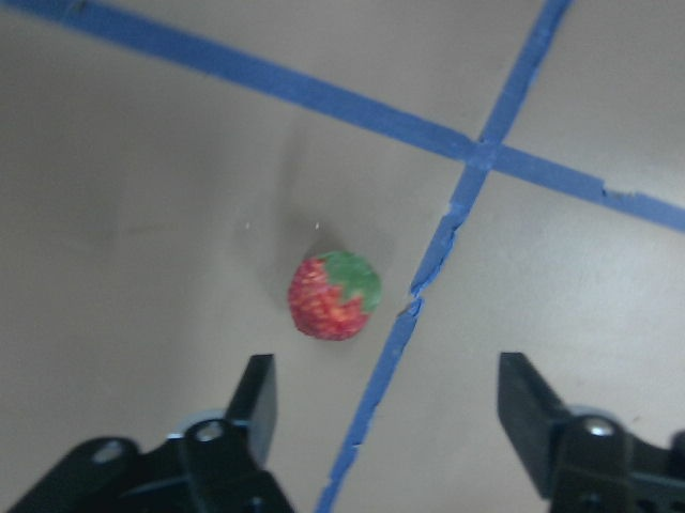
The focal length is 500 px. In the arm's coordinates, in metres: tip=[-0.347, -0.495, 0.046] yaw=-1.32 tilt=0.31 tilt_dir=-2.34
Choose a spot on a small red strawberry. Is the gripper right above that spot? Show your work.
Small red strawberry: pixel (334, 294)
Where the gripper would land: (367, 314)
Gap right in the image: about -0.013 m
Gap up in the image: about 0.011 m
Image right, in the arm's axes = (cos(yaw), sin(yaw)) = (cos(-1.32), sin(-1.32)) = (0.248, -0.969)
Image up, in the arm's axes = (-sin(yaw), cos(yaw)) = (0.969, 0.248)
Move = gap right * image right + gap up * image up = -0.013 * (0.248, -0.969) + 0.011 * (0.969, 0.248) = (0.007, 0.015) m
New position = tip + move = (-0.347, -0.495) + (0.007, 0.015) = (-0.340, -0.480) m
Distance to move = sqrt(0.007^2 + 0.015^2) = 0.017 m
Lined up (within 0.02 m)? 0.017 < 0.02, so yes
